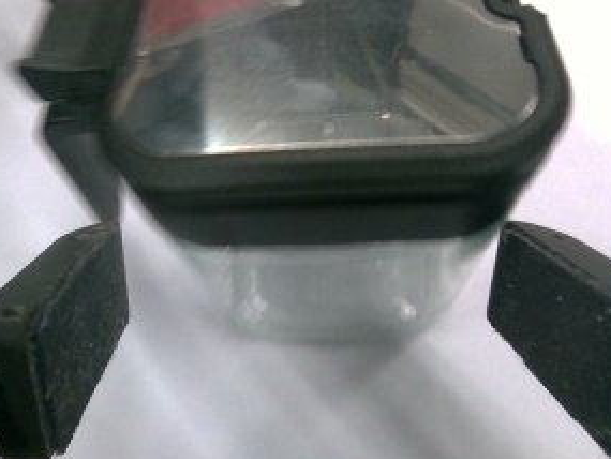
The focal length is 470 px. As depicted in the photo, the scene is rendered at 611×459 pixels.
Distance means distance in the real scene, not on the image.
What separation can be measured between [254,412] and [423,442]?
47 millimetres

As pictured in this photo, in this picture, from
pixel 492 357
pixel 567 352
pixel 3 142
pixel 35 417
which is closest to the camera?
pixel 35 417

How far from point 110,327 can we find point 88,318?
0.42 inches

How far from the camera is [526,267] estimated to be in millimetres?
89

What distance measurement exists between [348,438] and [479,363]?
43 millimetres

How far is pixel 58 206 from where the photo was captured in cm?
17.3

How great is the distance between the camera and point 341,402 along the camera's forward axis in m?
0.134

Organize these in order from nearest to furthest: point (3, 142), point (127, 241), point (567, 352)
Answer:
point (567, 352), point (127, 241), point (3, 142)

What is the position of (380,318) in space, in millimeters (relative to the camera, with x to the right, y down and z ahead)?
(23, 27, 144)

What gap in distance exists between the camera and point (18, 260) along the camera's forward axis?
16.4 centimetres

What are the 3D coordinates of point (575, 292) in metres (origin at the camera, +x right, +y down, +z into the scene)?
(0.043, 0.010, 0.078)

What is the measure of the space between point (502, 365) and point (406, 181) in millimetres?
89

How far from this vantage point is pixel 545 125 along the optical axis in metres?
0.072

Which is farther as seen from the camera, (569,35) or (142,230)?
(569,35)

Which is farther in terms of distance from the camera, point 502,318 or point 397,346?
point 397,346

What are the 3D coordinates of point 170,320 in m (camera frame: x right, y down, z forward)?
(-0.044, 0.030, 0.149)

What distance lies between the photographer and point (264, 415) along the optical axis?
5.27 inches

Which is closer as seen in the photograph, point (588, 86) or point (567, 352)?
point (567, 352)

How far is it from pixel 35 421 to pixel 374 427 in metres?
0.093

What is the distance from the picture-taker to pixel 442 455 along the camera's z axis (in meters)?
0.126

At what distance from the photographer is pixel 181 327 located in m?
0.148

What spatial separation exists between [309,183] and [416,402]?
88 mm

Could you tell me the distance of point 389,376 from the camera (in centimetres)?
13.6
